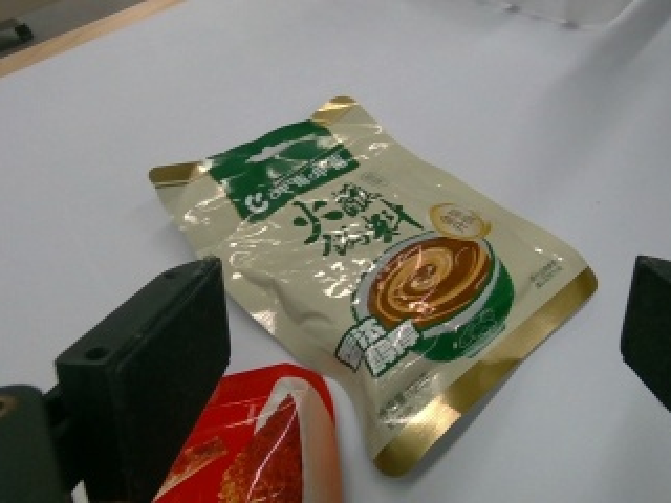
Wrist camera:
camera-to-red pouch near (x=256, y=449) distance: 5.8 inches.
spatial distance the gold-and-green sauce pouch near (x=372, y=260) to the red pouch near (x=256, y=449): 3.4 inches.
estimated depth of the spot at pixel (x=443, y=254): 7.5 inches.
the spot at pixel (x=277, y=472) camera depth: 5.6 inches.
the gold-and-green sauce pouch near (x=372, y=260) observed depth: 7.6 inches.
